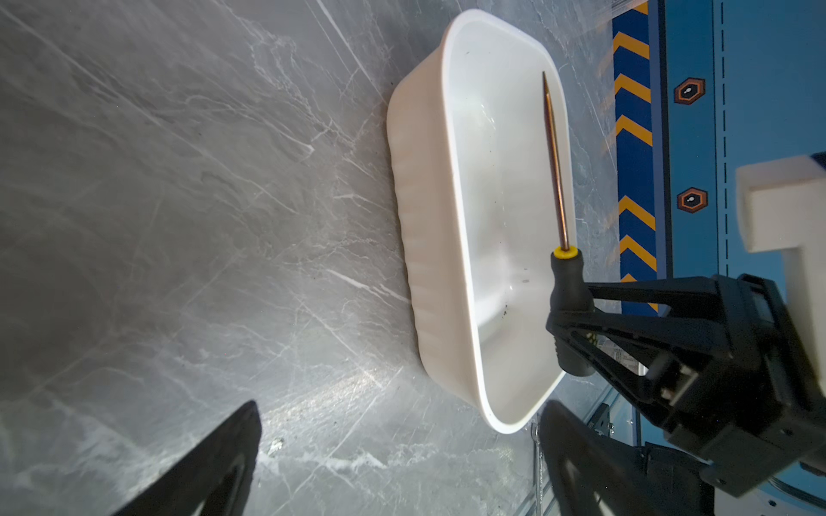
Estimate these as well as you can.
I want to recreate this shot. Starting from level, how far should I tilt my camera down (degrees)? 47°
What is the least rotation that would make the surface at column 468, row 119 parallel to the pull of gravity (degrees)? 86°
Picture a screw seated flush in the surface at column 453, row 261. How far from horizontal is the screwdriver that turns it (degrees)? 11°
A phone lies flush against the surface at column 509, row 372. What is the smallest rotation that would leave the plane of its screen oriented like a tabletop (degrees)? 83°
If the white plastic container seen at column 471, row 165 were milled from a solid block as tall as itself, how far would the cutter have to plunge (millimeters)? 63mm
